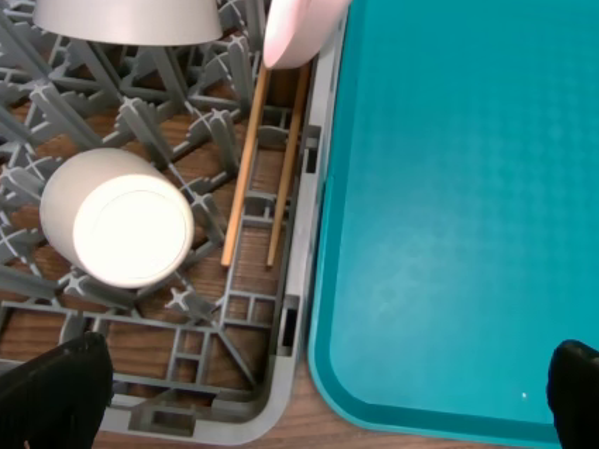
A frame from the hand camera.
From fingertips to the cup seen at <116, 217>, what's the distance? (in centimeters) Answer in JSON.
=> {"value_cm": 16.0}
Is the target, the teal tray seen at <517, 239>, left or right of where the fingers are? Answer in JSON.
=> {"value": "right"}
